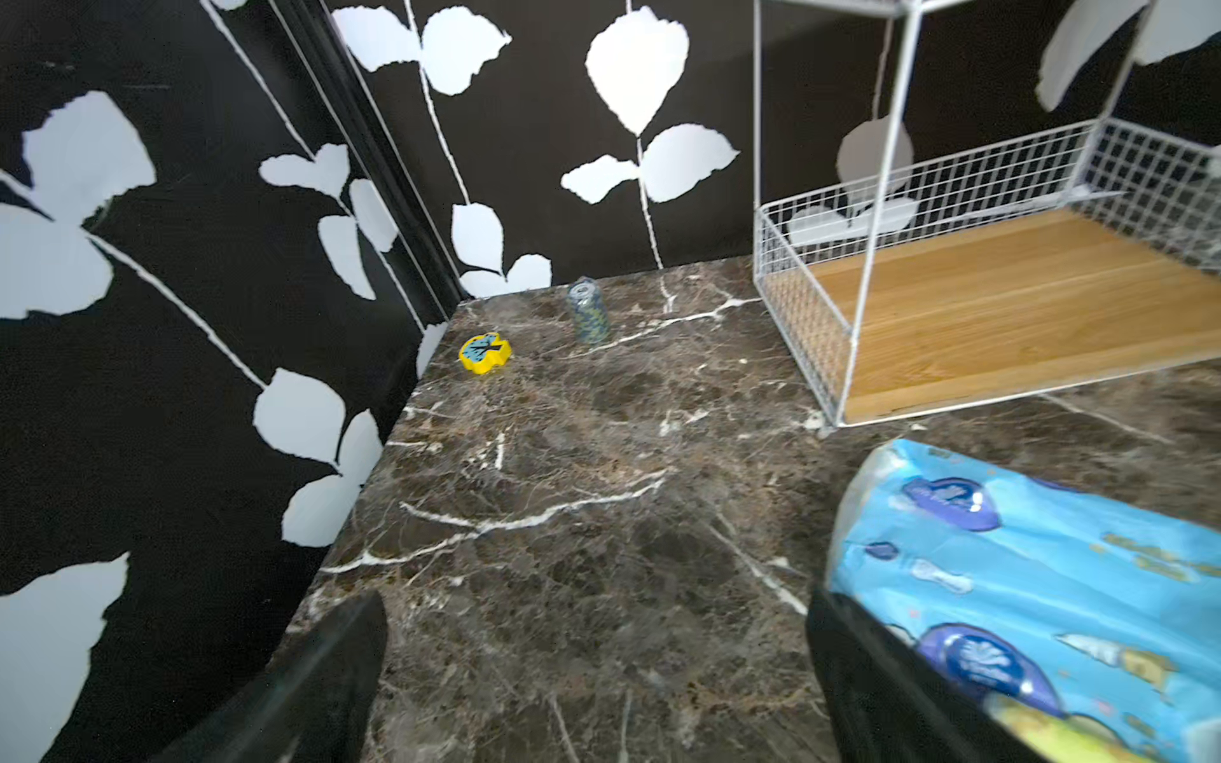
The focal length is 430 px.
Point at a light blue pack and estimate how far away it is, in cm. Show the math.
Position in the image: (1053, 592)
Opposite edges: (1011, 695), (1072, 491)
Size in pixels = sqrt((1072 - 1011)**2 + (695 - 491)**2) = 213 px
Physical size ~ 10.2 cm
Depth = focal length * physical size / size in pixels = 430 * 10.2 / 213 = 20.6 cm
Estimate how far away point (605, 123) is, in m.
0.467
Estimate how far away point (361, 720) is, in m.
0.083
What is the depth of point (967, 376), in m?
0.307
